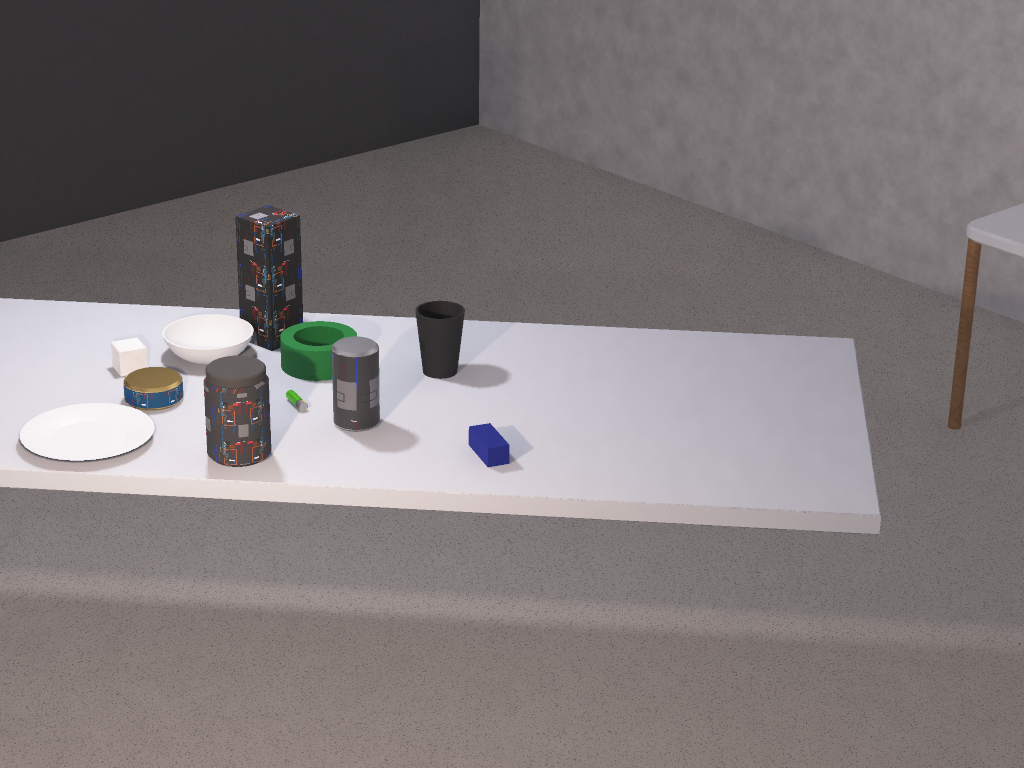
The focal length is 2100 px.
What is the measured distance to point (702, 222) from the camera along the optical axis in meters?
5.67

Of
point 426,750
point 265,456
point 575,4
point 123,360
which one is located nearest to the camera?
point 265,456

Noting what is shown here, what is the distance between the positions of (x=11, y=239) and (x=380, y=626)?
2.20 metres

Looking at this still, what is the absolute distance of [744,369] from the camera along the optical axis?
3194 mm

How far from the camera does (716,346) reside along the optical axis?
3273mm

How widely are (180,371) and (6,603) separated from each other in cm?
86.4

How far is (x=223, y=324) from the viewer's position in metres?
3.25

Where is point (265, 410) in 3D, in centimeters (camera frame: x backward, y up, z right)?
(-285.9, -3.6, -33.5)

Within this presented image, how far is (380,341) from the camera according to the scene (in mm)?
3272

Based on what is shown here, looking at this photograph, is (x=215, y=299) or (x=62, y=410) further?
(x=215, y=299)

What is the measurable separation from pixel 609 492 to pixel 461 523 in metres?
1.30

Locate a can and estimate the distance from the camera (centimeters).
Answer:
(356, 384), 294.2 centimeters

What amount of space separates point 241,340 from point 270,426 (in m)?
0.37

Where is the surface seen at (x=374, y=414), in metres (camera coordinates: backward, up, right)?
(-2.976, -0.043, -0.195)

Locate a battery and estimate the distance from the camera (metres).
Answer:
[297,400], 3.038 metres

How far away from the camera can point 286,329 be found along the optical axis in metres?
3.19

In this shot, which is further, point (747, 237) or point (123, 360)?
point (747, 237)

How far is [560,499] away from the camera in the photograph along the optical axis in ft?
9.19

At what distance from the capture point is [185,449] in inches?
114.88
